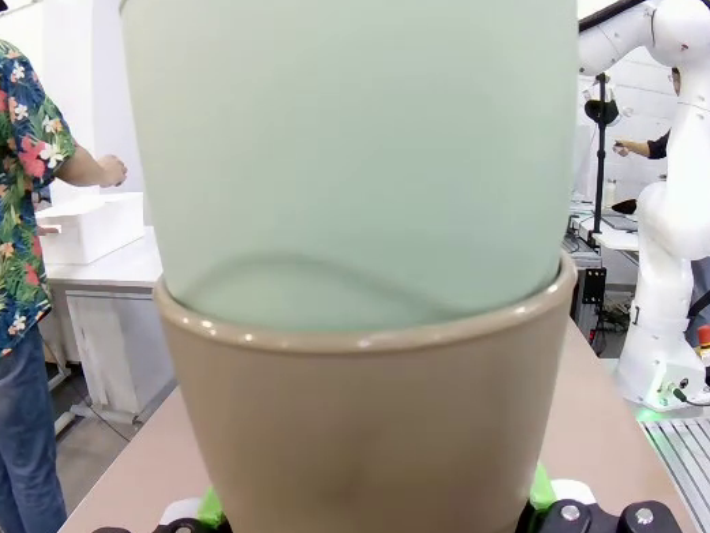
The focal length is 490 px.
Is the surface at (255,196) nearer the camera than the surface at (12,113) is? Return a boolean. True
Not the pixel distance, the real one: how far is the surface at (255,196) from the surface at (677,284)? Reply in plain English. Measured in 3D, the distance from the surface at (255,196) to the surface at (677,284) is 892 mm.
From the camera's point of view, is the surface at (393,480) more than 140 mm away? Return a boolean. False
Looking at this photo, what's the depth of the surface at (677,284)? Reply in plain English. The depth of the surface at (677,284) is 741 mm.
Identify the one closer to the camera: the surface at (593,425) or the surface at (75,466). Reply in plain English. Out of the surface at (593,425) and the surface at (75,466), closest to the camera is the surface at (593,425).
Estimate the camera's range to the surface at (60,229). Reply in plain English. The camera is separated from the surface at (60,229) by 1195 mm.
